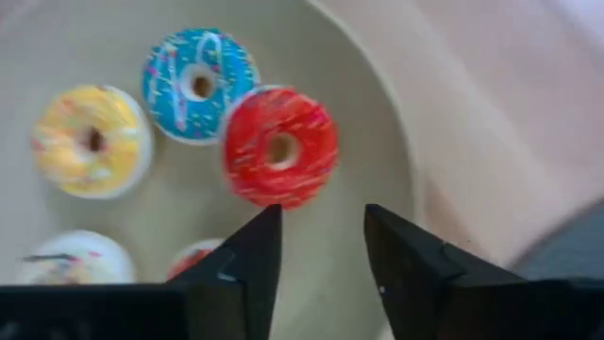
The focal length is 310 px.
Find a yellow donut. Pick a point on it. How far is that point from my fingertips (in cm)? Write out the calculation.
Where the fingertips would meet: at (330, 222), depth ≈ 10.9 cm
Yellow donut: at (91, 138), depth ≈ 12.8 cm
Forward = object depth - fingertip depth = 12.8 - 10.9 = 1.9 cm
Right of the fingertips ≈ -9.9 cm
Down from the fingertips ≈ -3.2 cm
Straight-line distance = √(forward² + right² + down²) = √(1.9² + (-9.9)² + (-3.2)²) = 10.6 cm
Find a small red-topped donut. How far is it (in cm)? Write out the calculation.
Location: (279, 130)
Edge pixels: (222, 141), (337, 153)
Apparent span = √((337 - 222)² + (153 - 141)²) = 116 px
Real span ≈ 4.5 cm
Depth = focal length · real span / apparent span = 310 · 4.5 / 116 = 12.0 cm
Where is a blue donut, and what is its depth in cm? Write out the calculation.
Location: (198, 56)
Edge pixels: (159, 127), (227, 36)
Apparent span = √((227 - 159)² + (127 - 36)²) = 114 px
Real span ≈ 4.6 cm
Depth = focal length · real span / apparent span = 310 · 4.6 / 114 = 12.5 cm
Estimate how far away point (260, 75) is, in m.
0.135
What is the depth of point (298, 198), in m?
0.124
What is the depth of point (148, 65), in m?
0.124
